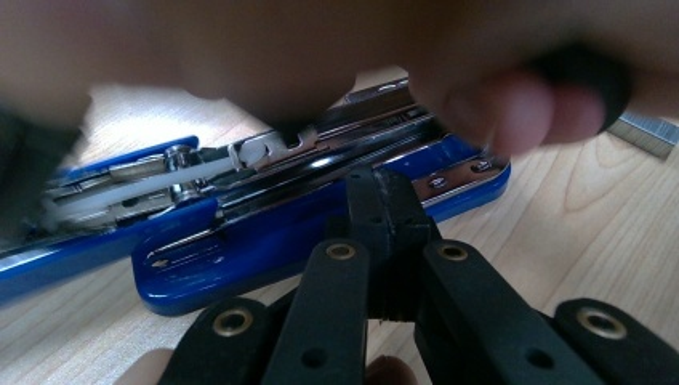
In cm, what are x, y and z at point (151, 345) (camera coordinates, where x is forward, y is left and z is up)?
(10.1, 5.5, -4.5)

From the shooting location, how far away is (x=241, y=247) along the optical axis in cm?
10.6

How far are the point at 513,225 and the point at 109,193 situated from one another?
12.9 cm

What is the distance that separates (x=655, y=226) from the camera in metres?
0.125

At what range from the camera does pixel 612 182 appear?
0.446 feet

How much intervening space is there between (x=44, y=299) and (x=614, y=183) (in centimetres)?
20.5

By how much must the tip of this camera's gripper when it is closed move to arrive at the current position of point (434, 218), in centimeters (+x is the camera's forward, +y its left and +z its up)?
(0.7, -2.3, -0.2)

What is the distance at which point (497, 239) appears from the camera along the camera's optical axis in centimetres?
12.1

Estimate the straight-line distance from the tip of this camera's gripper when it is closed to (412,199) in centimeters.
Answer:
2.7

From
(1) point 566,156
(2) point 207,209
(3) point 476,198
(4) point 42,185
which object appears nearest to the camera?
(4) point 42,185

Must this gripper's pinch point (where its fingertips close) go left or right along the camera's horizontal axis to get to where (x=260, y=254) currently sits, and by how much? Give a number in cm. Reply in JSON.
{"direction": "left", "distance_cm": 3.4}

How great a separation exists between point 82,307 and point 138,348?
0.024 meters

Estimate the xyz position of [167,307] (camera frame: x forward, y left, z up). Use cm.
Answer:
(10.0, 5.0, -3.3)

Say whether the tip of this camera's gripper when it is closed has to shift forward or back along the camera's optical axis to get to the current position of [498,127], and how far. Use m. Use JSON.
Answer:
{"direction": "back", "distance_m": 0.052}

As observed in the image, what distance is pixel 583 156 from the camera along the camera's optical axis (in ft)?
0.470

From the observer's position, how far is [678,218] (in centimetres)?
12.7

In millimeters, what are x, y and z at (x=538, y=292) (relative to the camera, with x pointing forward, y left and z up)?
(111, -64, -32)

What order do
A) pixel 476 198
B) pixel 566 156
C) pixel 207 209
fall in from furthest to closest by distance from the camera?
pixel 566 156 > pixel 476 198 > pixel 207 209

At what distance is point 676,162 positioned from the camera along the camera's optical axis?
142 mm

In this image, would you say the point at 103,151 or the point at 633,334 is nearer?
the point at 633,334

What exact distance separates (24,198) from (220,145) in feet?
0.246

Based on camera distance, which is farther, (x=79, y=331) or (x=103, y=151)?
(x=103, y=151)

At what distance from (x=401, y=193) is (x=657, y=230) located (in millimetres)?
105

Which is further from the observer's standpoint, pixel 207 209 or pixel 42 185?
pixel 207 209

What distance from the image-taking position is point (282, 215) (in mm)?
109

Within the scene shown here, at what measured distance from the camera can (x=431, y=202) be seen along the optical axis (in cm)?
11.5
